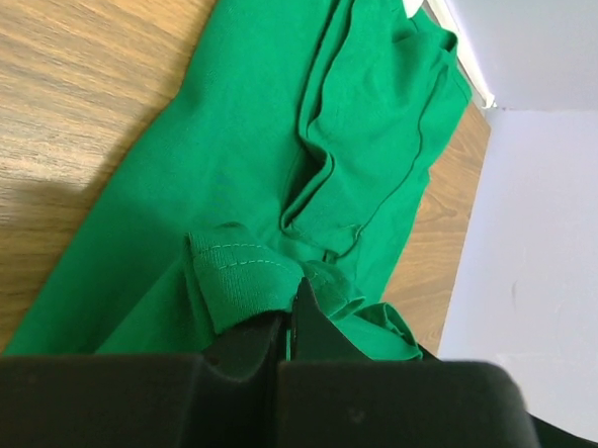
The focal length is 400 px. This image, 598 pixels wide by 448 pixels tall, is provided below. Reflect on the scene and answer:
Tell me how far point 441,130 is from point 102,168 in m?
0.289

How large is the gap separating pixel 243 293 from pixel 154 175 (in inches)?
2.70

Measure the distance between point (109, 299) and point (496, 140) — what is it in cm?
60.0

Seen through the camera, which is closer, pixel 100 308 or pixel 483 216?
pixel 100 308

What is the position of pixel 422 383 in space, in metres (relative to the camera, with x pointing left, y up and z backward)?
(-0.010, -0.013, -0.032)

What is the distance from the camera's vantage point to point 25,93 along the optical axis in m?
0.121

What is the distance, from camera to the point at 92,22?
131 mm

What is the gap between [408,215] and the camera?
0.340 metres

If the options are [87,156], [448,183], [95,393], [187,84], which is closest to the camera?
[95,393]

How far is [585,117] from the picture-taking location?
53.2cm

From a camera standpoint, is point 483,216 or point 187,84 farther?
point 483,216

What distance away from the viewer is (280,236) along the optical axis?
8.35 inches

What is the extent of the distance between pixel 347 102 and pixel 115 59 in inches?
5.01

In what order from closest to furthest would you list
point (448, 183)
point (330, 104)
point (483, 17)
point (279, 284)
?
point (279, 284)
point (330, 104)
point (483, 17)
point (448, 183)

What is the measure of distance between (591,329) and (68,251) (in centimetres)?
61.0

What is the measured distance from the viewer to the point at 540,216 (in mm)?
551

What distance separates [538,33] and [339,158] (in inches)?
11.37

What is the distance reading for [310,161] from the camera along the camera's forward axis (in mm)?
217

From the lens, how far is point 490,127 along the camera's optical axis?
0.556 meters

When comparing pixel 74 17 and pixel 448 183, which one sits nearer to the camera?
pixel 74 17

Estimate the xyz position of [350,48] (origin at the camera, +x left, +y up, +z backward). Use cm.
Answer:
(-2.9, 9.7, -22.1)

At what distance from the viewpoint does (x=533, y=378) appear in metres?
0.536

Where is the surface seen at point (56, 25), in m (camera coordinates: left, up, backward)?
(0.074, 0.061, -0.124)
